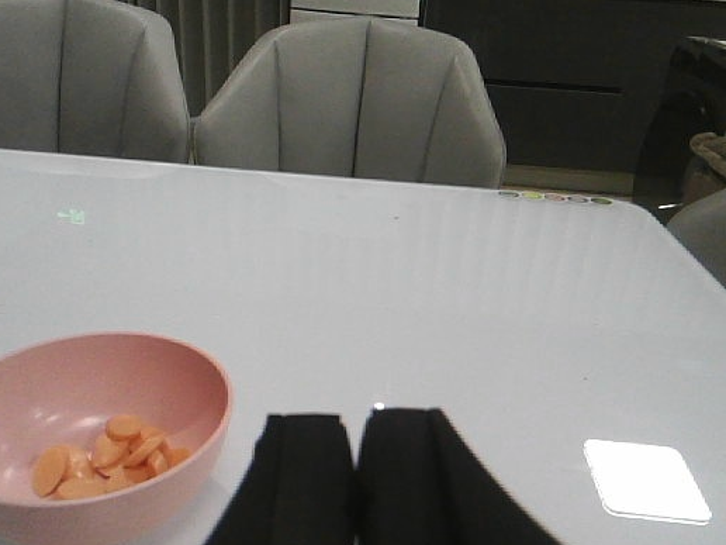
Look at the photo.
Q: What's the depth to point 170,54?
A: about 110.7 cm
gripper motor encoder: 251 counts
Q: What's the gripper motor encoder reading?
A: 251 counts
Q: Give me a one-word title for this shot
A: Tabletop
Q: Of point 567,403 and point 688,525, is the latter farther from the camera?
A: nope
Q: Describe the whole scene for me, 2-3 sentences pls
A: A pink bowl holding some orange, rounded flat pieces sits on a glossy white table, with a flat white square lying on the right side. Grey padded chairs are lined up along the far edge of the table. The dark gripper fingers show at the bottom of the view.
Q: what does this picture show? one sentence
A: It shows a white table with a pink bowl of orange pieces and a white square on it, with grey chairs behind.
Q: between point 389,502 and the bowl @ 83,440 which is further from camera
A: the bowl @ 83,440
